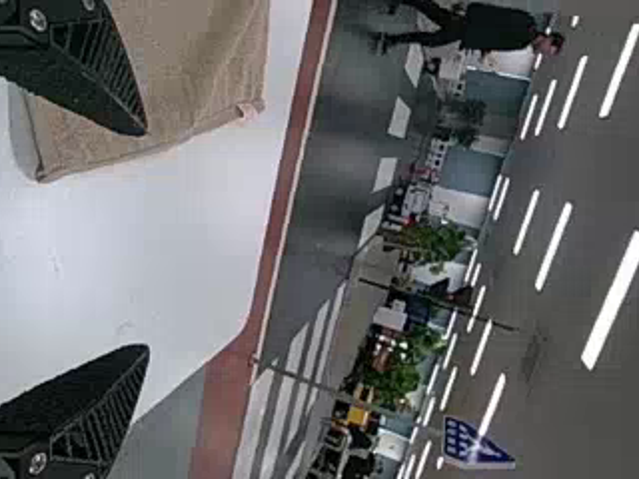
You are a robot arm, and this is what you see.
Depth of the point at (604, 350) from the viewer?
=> 365.4 cm
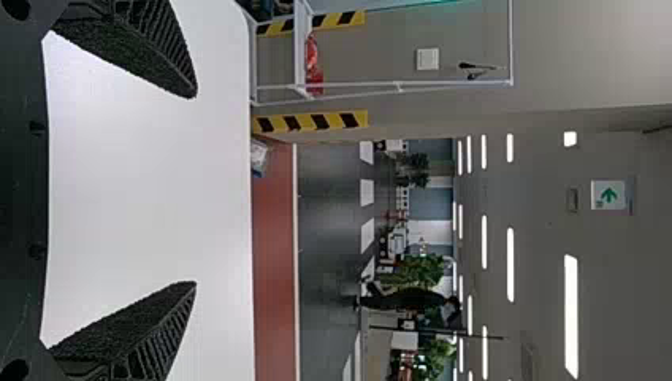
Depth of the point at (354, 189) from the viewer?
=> 610.2 cm
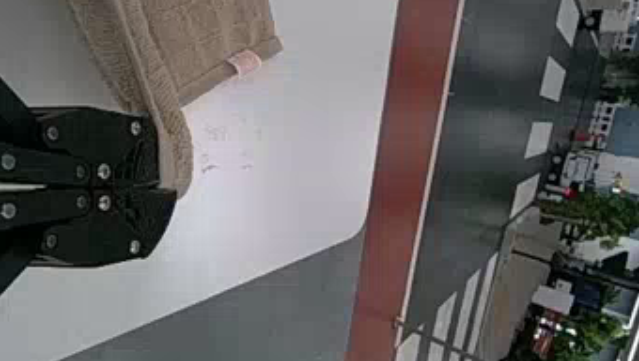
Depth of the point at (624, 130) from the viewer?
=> 1232.7 cm
